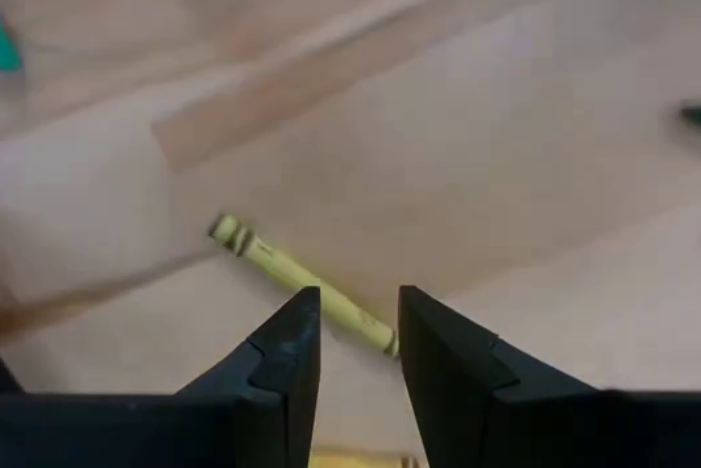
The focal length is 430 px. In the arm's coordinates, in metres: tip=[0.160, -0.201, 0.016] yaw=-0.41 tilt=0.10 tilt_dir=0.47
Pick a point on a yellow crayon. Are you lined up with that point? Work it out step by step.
Yellow crayon: pixel (295, 276)
Going straight down, the gripper lands at: (349, 270)
Gap right in the image ≈ -0.017 m
Gap up in the image ≈ 0.000 m
Image right, in the arm's axes = (cos(yaw), sin(yaw)) = (cos(-0.41), sin(-0.41)) = (0.917, -0.399)
Image up, in the arm's axes = (-sin(yaw), cos(yaw)) = (0.399, 0.917)
Move = gap right * image right + gap up * image up = -0.017 * (0.917, -0.399) + 0.000 * (0.399, 0.917) = (-0.016, 0.007) m
New position = tip + move = (0.160, -0.201) + (-0.016, 0.007) = (0.144, -0.194) m
Distance to move = sqrt((-0.016)^2 + 0.007^2) = 0.017 m
Lined up (within 0.02 m)? 0.017 < 0.02, so yes
